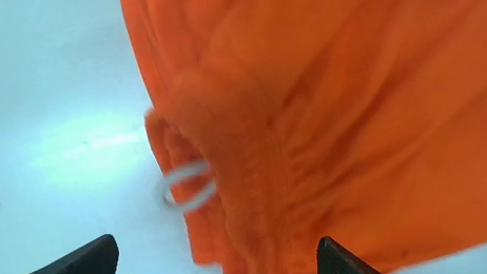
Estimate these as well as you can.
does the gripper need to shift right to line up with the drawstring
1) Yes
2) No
2) No
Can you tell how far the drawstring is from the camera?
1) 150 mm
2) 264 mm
2) 264 mm
